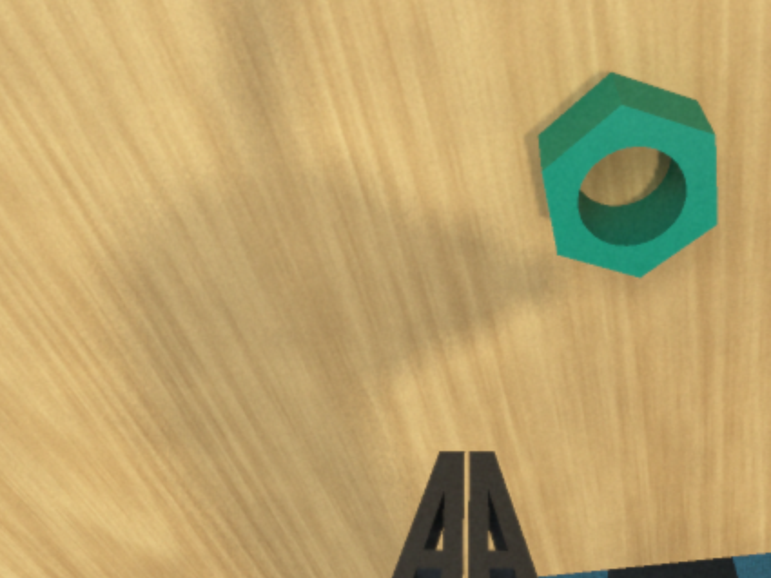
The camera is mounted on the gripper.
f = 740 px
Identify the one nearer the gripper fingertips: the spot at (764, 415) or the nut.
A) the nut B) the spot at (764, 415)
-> A
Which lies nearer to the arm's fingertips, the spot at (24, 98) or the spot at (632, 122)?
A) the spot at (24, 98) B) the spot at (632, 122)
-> B
